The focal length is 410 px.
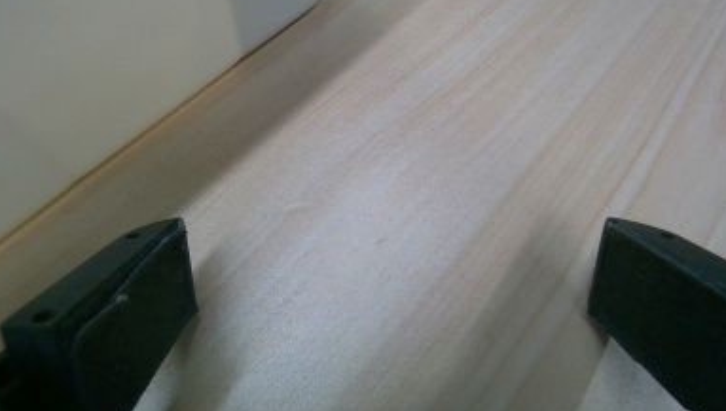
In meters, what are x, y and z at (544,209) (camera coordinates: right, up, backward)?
(0.048, -0.001, -0.110)

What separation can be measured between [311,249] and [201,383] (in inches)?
1.52

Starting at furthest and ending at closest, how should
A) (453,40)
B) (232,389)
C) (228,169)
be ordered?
1. (453,40)
2. (228,169)
3. (232,389)

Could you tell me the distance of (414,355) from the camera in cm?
9.2

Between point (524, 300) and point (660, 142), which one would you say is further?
point (660, 142)

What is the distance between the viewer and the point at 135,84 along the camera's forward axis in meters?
0.100

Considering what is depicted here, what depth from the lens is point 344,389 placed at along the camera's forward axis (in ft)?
0.291

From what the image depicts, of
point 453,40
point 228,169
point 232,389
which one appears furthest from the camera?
point 453,40

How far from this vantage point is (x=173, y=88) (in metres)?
0.111

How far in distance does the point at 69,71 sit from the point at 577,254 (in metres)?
0.125

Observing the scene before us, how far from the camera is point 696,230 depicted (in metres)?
0.109

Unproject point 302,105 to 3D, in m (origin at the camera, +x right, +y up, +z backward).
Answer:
(-0.018, 0.030, -0.123)

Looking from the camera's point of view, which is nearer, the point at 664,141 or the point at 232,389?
the point at 232,389

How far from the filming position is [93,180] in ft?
0.356

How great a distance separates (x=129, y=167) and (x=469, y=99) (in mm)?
100

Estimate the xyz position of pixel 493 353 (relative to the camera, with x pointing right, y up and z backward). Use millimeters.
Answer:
(29, -33, -93)

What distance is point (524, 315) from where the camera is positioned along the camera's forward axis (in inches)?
3.84

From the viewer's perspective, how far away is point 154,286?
7.0cm

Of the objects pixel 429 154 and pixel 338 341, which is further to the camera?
pixel 429 154

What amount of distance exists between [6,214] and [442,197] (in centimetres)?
10.7

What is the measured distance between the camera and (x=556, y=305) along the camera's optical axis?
9.9 cm

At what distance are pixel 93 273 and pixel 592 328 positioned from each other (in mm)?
103

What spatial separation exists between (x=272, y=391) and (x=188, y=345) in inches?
0.86
